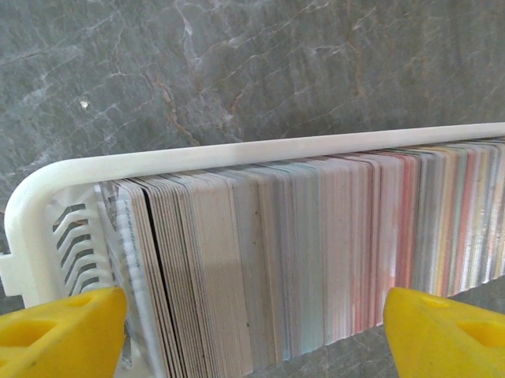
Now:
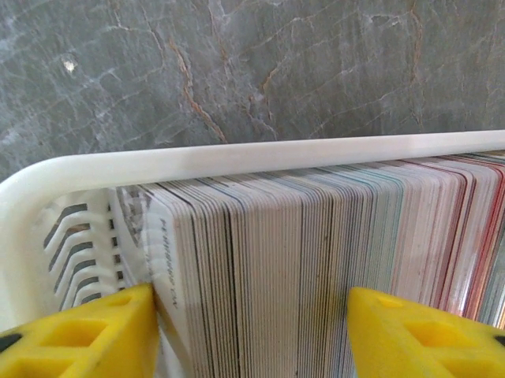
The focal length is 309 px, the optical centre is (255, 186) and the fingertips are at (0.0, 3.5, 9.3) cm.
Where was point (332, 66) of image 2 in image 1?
[286, 89]
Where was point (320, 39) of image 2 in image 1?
[275, 69]
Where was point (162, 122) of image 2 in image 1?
[153, 141]
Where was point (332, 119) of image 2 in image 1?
[291, 130]
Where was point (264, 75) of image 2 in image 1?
[231, 100]
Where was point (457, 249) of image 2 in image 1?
[377, 223]
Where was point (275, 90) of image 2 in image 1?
[242, 111]
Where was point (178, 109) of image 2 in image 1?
[166, 130]
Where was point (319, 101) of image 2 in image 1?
[278, 117]
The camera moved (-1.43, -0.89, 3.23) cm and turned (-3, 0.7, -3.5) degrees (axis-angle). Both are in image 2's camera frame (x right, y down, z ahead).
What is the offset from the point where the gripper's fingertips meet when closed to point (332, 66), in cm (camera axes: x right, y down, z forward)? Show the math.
Same point in image 1: (286, 89)
Lens distortion: small
Corrected for the turn = (286, 89) rotated by (3, -0.7, 3.5) degrees = (289, 73)
Parallax in x = 289 - 332 = -43 px
Pixels from centre = 289 - 255 = 34 px
Depth = (focal length · move right - pixels from centre · move ahead) / parallax = (309 · (-1.43) - 34 · 3.23) / (-43) = (-441.87 - 109.82) / (-43) = -551.69 / (-43) = 12.8 cm
Right of the camera = (x - centre x) · depth / focal length = (332 - 255) · 12.8 / 309 = 3.2 cm
Down from the camera = (y - centre y) · depth / focal length = (66 - 186) · 12.8 / 309 = -5.0 cm
Offset = (right, down, depth) - fingertips = (3.2, -5.0, 12.8) - (0.0, 3.5, 9.3) = (3.2, -8.5, 3.5) cm
Is that point where the fingertips would close? no
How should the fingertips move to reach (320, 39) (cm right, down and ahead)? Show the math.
Same point in image 1: (275, 69)
Lens distortion: small
Corrected for the turn = (275, 69) rotated by (3, -0.7, 3.5) degrees = (279, 52)
Parallax in x = 279 - 320 = -41 px
Pixels from centre = 279 - 255 = 24 px
Depth = (focal length · move right - pixels from centre · move ahead) / parallax = (309 · (-1.43) - 24 · 3.23) / (-41) = (-441.87 - 77.52) / (-41) = -519.39 / (-41) = 12.7 cm
Right of the camera = (x - centre x) · depth / focal length = (320 - 255) · 12.7 / 309 = 2.7 cm
Down from the camera = (y - centre y) · depth / focal length = (39 - 186) · 12.7 / 309 = -6.0 cm
Offset = (right, down, depth) - fingertips = (2.7, -6.0, 12.7) - (0.0, 3.5, 9.3) = (2.7, -9.5, 3.4) cm
Is that point where the fingertips would close? no
